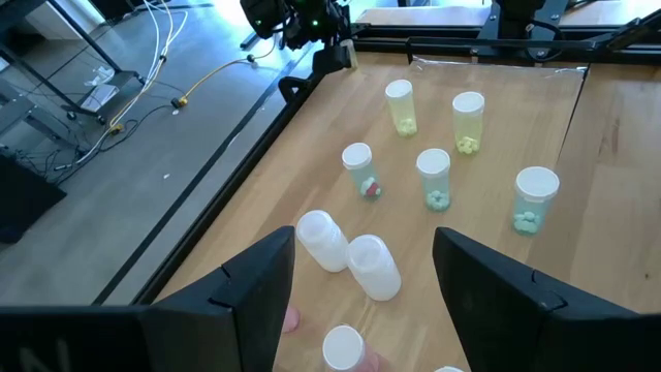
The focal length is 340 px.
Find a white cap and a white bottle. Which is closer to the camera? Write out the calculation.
White cap: at (538, 181), depth ≈ 23.3 cm
White bottle: at (320, 236), depth ≈ 26.7 cm
Comparison: 23.3 < 26.7
Closer to the camera: white cap
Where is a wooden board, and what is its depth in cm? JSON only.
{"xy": [300, 182], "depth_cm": 58.6}
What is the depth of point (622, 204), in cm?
40.1
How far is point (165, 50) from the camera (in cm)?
343.8
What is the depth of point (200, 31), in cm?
343.3
